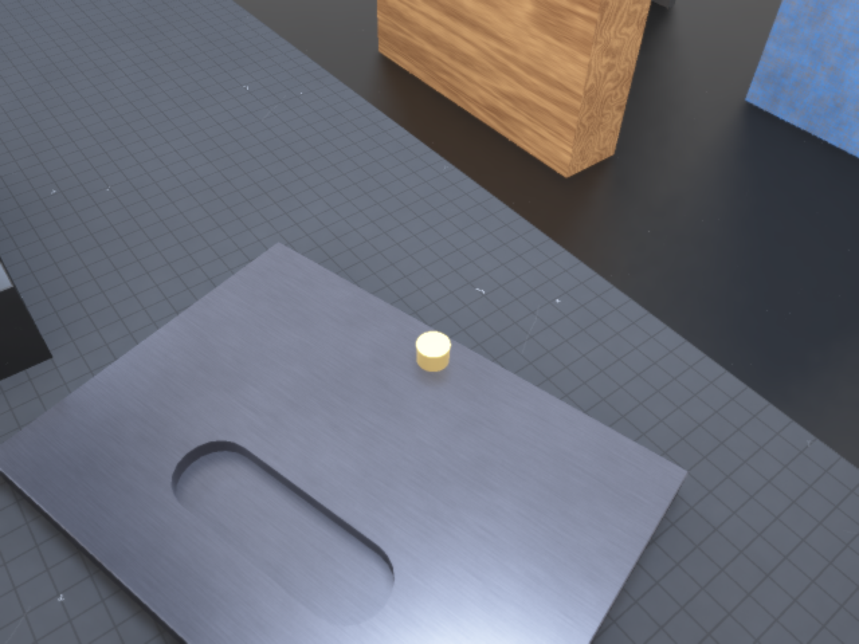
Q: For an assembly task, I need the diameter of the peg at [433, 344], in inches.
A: approximately 0.5 inches
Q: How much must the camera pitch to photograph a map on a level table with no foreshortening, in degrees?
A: approximately 43 degrees
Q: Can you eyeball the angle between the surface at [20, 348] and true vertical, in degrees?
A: approximately 0 degrees
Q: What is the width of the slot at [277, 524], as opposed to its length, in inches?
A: approximately 1.2 inches
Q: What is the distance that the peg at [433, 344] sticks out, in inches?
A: approximately 0.4 inches
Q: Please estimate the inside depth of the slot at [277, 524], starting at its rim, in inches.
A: approximately 0.3 inches
